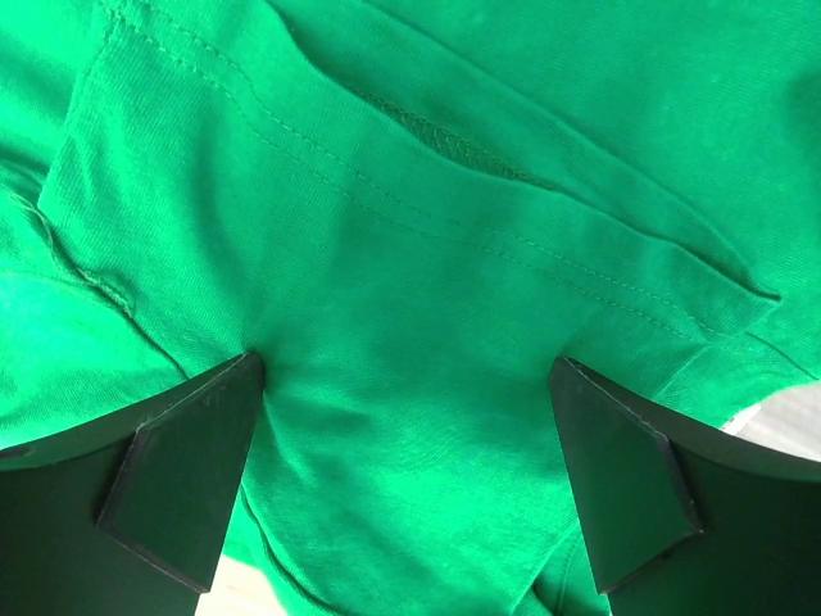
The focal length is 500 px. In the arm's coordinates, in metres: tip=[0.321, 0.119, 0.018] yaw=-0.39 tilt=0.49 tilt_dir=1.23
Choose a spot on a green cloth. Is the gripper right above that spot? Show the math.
Green cloth: at (417, 202)
Where the gripper would land: (403, 368)
Gap right in the picture ≈ 0.004 m
Gap up in the picture ≈ 0.050 m
Picture right, in the arm's axes = (cos(yaw), sin(yaw)) = (cos(-0.39), sin(-0.39)) = (0.925, -0.380)
Picture up, in the arm's axes = (-sin(yaw), cos(yaw)) = (0.380, 0.925)
Move = gap right × picture right + gap up × picture up = 0.004 × (0.925, -0.380) + 0.050 × (0.380, 0.925) = (0.023, 0.045) m
Target = tip + move = (0.321, 0.119) + (0.023, 0.045) = (0.344, 0.164) m
Length of the move = √(0.023² + 0.045²) = 0.051 m
Lined up (within 0.02 m)? 0.051 ≥ 0.02, so no
